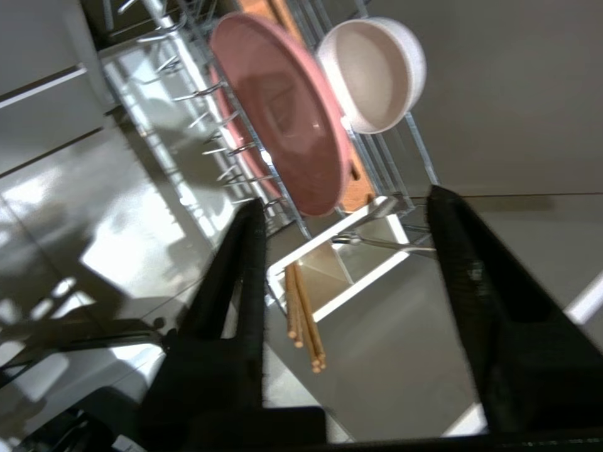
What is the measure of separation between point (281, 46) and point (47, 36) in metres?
0.204

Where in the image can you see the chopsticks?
[301,313]

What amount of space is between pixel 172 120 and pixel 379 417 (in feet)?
1.976

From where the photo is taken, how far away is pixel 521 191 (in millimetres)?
516

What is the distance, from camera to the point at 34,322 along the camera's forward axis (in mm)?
842

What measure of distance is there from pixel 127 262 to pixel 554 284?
814mm

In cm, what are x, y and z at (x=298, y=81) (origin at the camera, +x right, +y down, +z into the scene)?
(-0.2, -13.6, 38.7)

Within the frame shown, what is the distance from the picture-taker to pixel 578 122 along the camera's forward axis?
40.5cm

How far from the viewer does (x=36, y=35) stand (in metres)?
0.359

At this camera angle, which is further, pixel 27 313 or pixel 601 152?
pixel 27 313

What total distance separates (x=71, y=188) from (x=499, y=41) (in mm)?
815

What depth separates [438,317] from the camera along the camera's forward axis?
0.370 meters

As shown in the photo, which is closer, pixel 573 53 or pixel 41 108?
pixel 573 53

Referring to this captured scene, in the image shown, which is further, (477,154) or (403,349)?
(477,154)

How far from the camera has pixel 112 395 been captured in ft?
2.180

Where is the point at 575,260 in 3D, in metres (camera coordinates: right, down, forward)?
(0.235, 0.029, 0.337)

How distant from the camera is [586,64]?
0.369 metres

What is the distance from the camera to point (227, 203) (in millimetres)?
759
